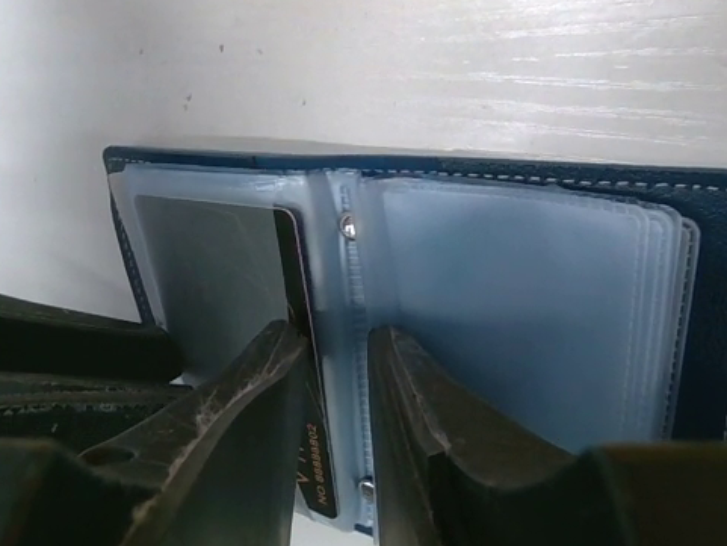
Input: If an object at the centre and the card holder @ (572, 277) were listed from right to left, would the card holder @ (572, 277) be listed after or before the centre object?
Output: before
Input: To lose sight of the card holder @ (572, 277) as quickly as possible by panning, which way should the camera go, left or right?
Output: left
